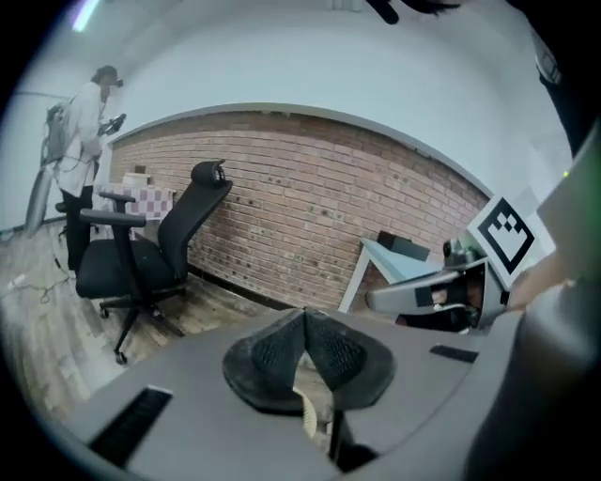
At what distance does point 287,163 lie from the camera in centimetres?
85.6

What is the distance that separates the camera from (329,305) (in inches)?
40.51

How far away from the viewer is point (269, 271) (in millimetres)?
1035

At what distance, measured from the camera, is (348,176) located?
82.1 cm

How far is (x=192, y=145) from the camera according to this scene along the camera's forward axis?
90.7cm

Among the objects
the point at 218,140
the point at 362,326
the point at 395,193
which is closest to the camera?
the point at 362,326

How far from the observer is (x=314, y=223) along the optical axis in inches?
36.01

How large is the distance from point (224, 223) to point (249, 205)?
0.254 meters

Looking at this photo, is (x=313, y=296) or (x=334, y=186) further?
(x=313, y=296)

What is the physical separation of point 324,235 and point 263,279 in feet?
1.893

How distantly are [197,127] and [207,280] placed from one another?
137.1cm

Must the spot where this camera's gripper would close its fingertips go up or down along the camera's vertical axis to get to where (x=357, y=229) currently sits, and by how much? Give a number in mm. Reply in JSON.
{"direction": "up", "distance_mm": 111}

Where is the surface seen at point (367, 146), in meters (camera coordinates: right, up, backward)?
(0.423, 0.587, -0.759)

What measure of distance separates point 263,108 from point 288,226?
819 mm

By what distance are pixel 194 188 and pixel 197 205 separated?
217 millimetres

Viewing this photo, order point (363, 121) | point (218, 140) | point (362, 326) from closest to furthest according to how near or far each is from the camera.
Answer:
1. point (362, 326)
2. point (363, 121)
3. point (218, 140)

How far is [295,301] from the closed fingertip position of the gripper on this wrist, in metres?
1.050

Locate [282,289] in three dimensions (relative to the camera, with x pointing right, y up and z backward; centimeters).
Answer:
(-14.4, -39.7, -105.6)

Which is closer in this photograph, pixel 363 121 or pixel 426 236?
pixel 363 121

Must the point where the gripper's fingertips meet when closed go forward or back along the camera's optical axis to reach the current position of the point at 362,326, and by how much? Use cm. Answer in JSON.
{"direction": "back", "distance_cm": 4.2}

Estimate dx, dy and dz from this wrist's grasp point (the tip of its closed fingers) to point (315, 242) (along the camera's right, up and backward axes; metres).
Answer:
(0.087, 0.024, -0.832)

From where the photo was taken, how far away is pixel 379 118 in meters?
0.597

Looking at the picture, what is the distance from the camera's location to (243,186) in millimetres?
927

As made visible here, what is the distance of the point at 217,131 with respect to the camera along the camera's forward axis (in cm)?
85.7

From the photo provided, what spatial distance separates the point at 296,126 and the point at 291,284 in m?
1.107

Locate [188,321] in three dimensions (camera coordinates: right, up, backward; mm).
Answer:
(-742, -550, -711)

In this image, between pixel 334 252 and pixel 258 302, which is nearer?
pixel 334 252
